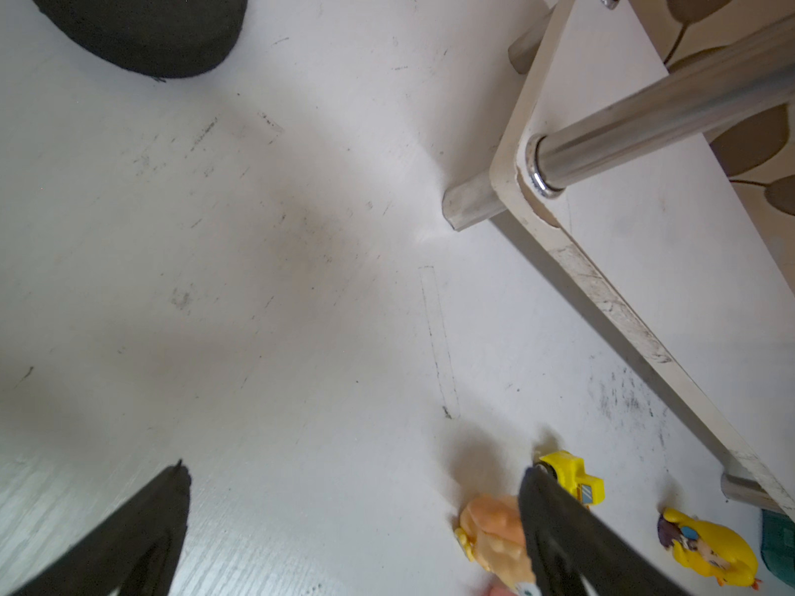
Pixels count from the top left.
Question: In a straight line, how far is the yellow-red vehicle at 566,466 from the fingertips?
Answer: 7.7 inches, roughly.

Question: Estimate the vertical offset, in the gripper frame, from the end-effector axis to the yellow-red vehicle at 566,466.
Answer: Shift 4.1 inches down.

